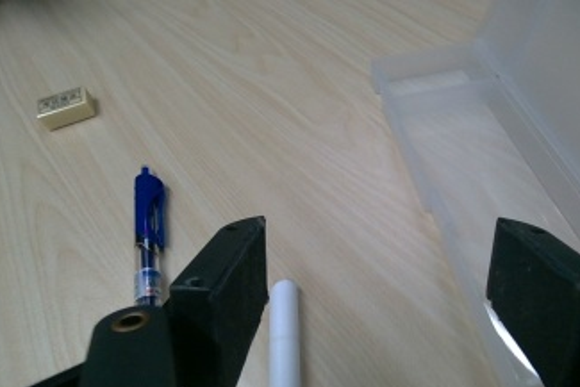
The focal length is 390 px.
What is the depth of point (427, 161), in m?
0.23
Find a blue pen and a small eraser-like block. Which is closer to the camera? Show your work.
Blue pen: pixel (150, 188), depth ~ 21.8 cm
Small eraser-like block: pixel (66, 107), depth ~ 26.1 cm
Comparison: 21.8 < 26.1
Closer to the camera: blue pen
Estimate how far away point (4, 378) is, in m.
0.17
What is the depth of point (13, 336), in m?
0.18
